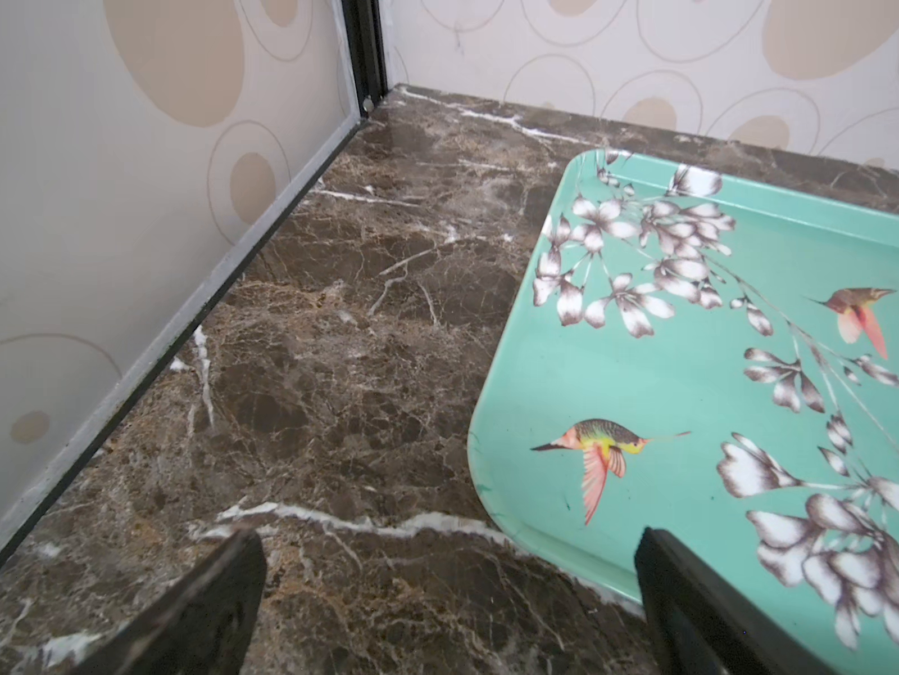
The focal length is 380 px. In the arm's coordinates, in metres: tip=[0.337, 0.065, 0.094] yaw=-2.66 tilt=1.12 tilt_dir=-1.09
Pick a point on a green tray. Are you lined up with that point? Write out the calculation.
Green tray: at (825, 481)
Where the gripper would land if lowered vertically: (446, 595)
Offset right in the image ≈ 0.187 m
Offset up in the image ≈ 0.042 m
Image right, in the arm's axes = (cos(yaw), sin(yaw)) = (cos(-2.66), sin(-2.66)) = (-0.886, -0.463)
Image up, in the arm's axes = (-sin(yaw), cos(yaw)) = (0.463, -0.886)
Move = offset right × image right + offset up × image up = 0.187 × (-0.886, -0.463) + 0.042 × (0.463, -0.886) = (-0.146, -0.124) m
Goal = tip + move = (0.337, 0.065) + (-0.146, -0.124) = (0.191, -0.059) m
Length of the move = √((-0.146)² + (-0.124)²) = 0.192 m
Lined up (within 0.02 m)? 0.192 ≥ 0.02, so no
